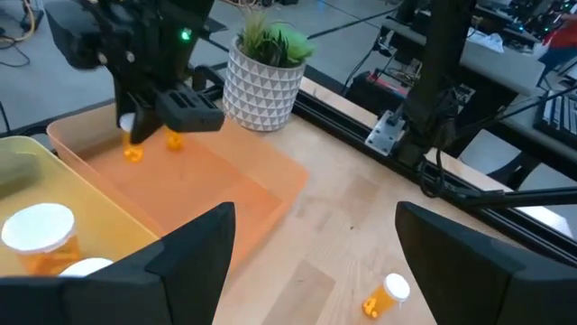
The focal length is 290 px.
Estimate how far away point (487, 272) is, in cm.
6.4
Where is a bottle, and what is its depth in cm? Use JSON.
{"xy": [389, 294], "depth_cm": 29.4}
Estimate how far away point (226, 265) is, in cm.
9.6
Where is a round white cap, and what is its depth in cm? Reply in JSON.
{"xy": [39, 228], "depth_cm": 23.1}
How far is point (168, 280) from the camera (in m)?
0.061
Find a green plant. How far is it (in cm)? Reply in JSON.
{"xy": [273, 44], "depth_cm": 44.2}
